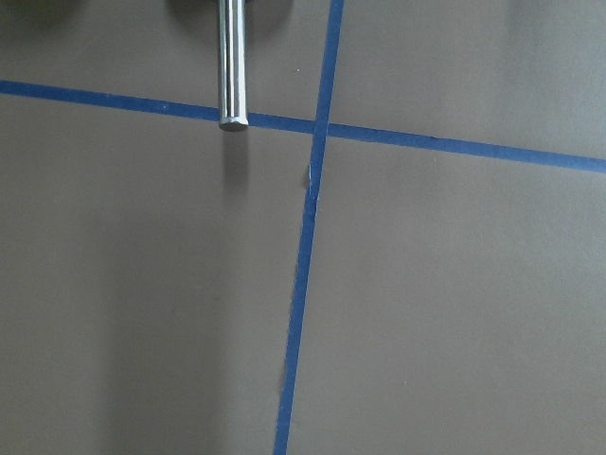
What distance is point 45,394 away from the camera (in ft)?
1.061

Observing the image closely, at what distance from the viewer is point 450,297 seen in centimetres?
33.5

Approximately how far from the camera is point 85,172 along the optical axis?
32.3cm

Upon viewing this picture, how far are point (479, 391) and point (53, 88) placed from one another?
1.290 feet

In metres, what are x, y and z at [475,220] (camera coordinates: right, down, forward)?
(0.131, -0.004, 0.335)

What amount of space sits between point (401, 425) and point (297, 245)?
0.519ft

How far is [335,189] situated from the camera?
33.0 cm

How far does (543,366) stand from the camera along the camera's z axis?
33.8 centimetres

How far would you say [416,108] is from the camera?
33.2 cm

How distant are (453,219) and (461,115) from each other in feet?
0.261

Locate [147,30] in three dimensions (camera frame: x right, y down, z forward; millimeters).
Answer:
(-116, -144, 324)

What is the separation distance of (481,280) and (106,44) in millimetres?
332

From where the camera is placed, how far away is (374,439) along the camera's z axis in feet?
1.094

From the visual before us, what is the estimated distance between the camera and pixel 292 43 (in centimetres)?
32.8

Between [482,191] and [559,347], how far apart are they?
0.445 feet

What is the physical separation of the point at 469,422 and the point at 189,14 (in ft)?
1.226

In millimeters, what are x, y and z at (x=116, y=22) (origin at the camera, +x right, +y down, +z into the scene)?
(-138, -150, 323)

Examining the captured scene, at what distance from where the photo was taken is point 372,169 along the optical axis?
331 millimetres
